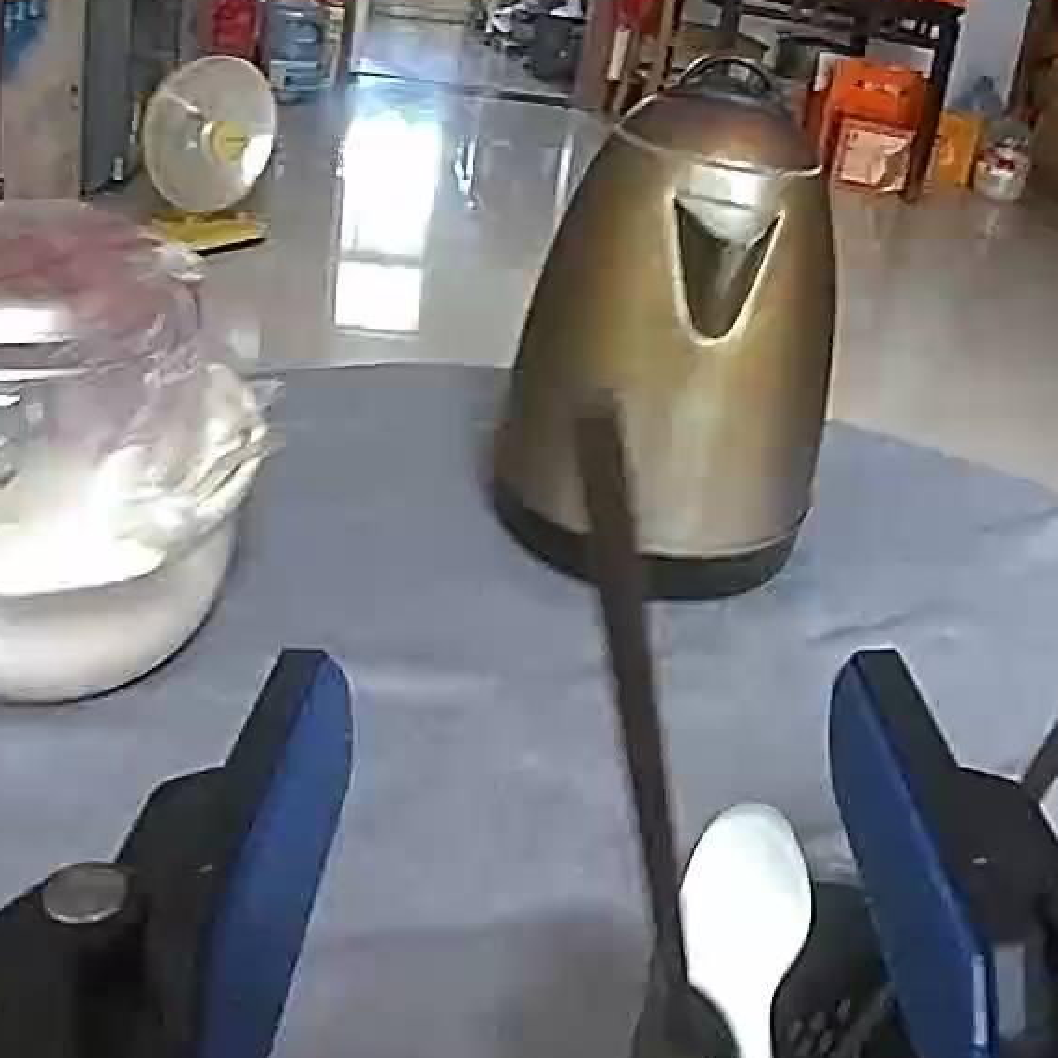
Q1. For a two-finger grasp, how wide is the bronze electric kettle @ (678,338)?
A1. Best guess: 13.3cm.

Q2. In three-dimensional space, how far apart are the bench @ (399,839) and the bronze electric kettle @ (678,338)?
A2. Around 22.2cm, point to point.

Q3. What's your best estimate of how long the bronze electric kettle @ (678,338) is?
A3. close to 20.4cm

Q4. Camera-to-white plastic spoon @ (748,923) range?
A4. Somewhere near 20.2cm.

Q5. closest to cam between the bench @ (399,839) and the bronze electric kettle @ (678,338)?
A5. I'd say the bench.

